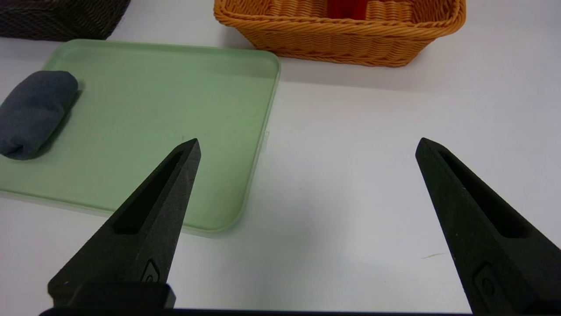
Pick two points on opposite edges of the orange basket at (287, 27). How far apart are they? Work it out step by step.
True size: about 25.0 cm
Edges: (241, 33), (451, 33)
Size in pixels = 451 - 241 = 210 px
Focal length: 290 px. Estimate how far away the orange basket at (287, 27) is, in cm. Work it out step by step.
Distance = focal length * true size / size in pixels = 290 * 25.0 / 210 = 34.5 cm
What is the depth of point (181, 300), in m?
0.284
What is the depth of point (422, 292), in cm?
26.5
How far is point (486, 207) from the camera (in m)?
0.083
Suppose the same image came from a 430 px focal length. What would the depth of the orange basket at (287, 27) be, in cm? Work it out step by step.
Distance = focal length * true size / size in pixels = 430 * 25.0 / 210 = 51.2 cm
